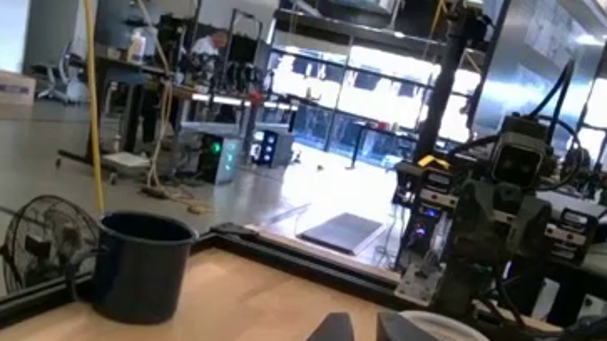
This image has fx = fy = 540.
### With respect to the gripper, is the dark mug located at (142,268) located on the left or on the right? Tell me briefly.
Looks like left.

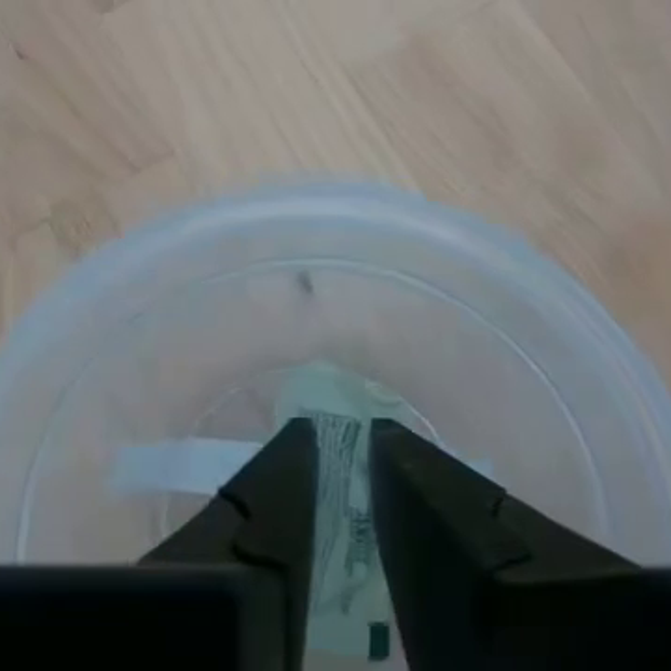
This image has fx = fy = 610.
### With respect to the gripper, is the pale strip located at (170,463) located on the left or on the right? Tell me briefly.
Looks like left.

